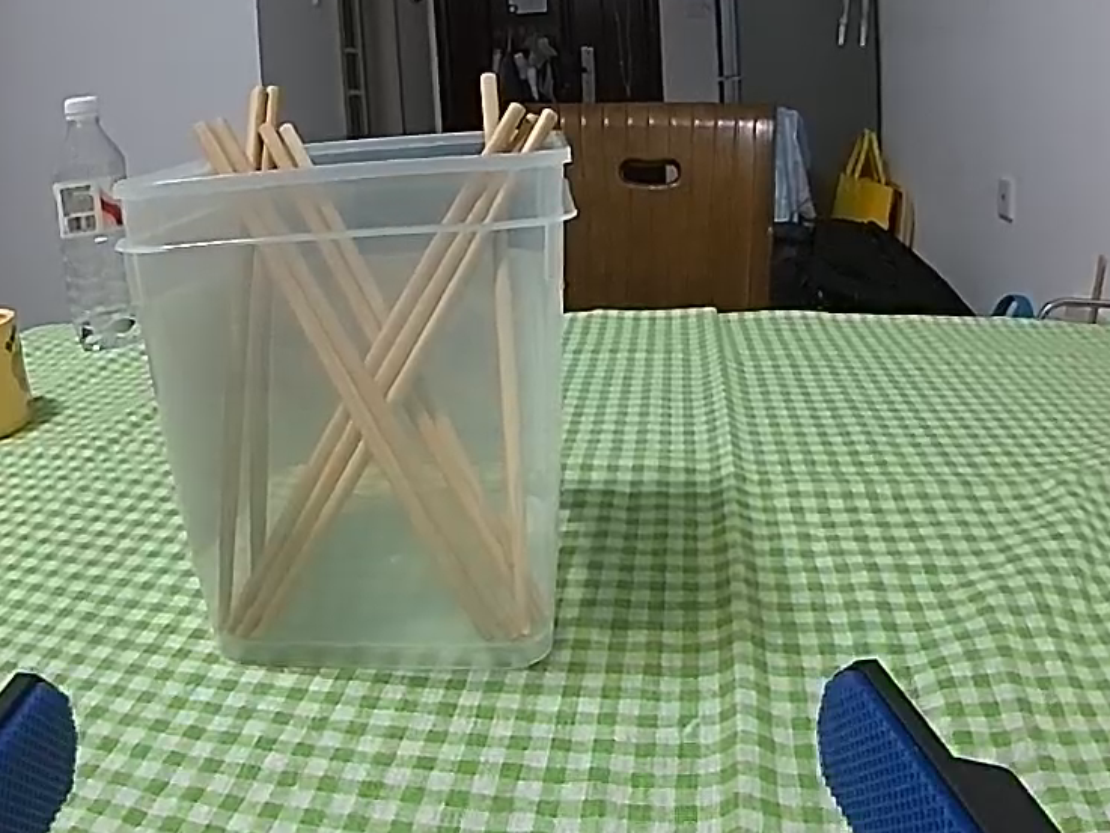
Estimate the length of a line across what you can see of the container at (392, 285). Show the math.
Physical size ≈ 13.1 cm
Edges: (160, 415), (559, 396)
Apparent size = √((559 − 160)² + (415 − 396)²) = 399 px
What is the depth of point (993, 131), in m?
1.774
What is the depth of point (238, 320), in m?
0.284
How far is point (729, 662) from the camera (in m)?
0.308
